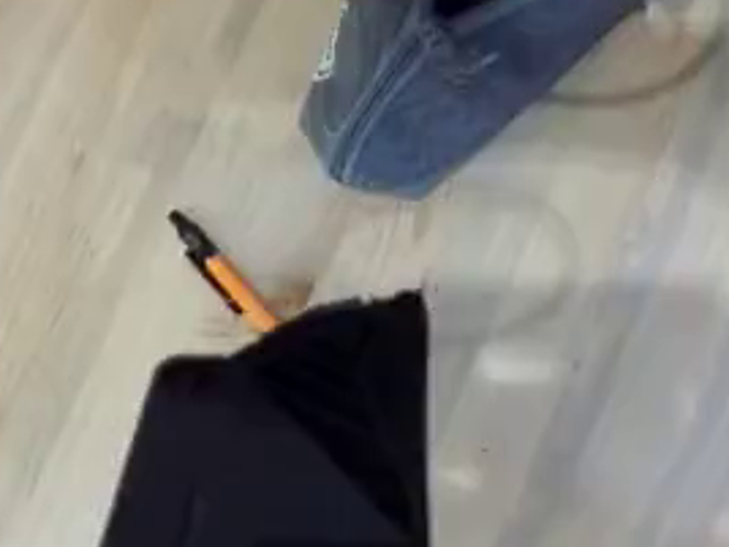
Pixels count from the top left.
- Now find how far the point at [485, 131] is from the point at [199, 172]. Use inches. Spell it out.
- six inches
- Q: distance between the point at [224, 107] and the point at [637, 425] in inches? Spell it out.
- eleven inches
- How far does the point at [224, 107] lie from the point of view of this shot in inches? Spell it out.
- twenty-one inches
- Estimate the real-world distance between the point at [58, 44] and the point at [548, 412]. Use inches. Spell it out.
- thirteen inches
